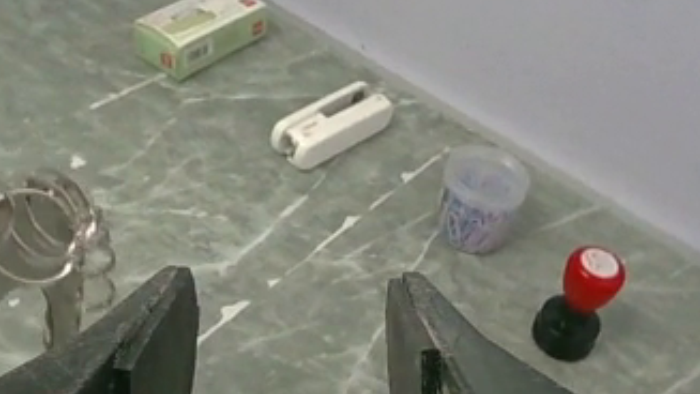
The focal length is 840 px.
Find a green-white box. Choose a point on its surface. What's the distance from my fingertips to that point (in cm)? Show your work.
Where the fingertips would meet: pixel (306, 277), depth ≈ 14.9 cm
Green-white box: pixel (202, 28), depth ≈ 71.5 cm
Forward = object depth − fingertip depth = 71.5 − 14.9 = 56.6 cm
Right of the fingertips ≈ -10.0 cm
Down from the fingertips ≈ -14.7 cm
Total distance = √(forward² + right² + down²) = √(56.6² + (-10.0)² + (-14.7)²) = 59.3 cm
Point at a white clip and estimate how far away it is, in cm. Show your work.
Position in the image: (343, 118)
Opposite edges: (319, 101), (345, 148)
Apparent span = √((345 − 319)² + (148 − 101)²) = 54 px
True span ≈ 4.3 cm
Depth = focal length × true span ÷ apparent span = 840 × 4.3 ÷ 54 = 66.9 cm
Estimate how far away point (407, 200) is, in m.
0.645
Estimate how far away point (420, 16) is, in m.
0.741
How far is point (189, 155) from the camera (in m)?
0.649
